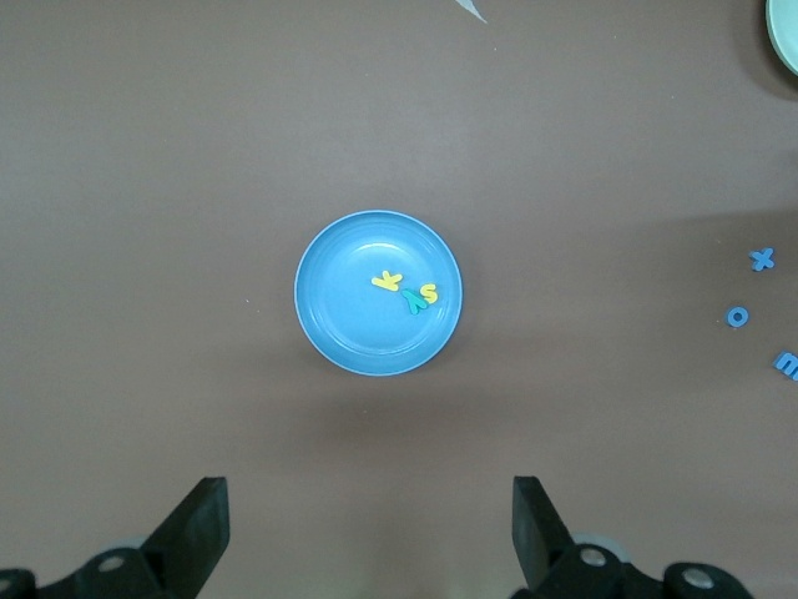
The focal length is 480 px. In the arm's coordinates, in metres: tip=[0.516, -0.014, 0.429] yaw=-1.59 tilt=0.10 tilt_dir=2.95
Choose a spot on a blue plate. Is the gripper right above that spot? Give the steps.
Blue plate: pixel (375, 321)
Where the gripper would land: (400, 291)
Offset right in the image ≈ -0.030 m
Offset up in the image ≈ -0.037 m
Image right, in the arm's axes = (cos(yaw), sin(yaw)) = (cos(-1.59), sin(-1.59)) = (-0.019, -1.000)
Image up, in the arm's axes = (-sin(yaw), cos(yaw)) = (1.000, -0.019)
Move = offset right × image right + offset up × image up = -0.030 × (-0.019, -1.000) + (-0.037) × (1.000, -0.019) = (-0.036, 0.031) m
Target = tip + move = (0.516, -0.014) + (-0.036, 0.031) = (0.480, 0.017) m
Distance to move = √((-0.036)² + 0.031²) = 0.048 m
Lined up (within 0.02 m)? 0.048 ≥ 0.02, so no
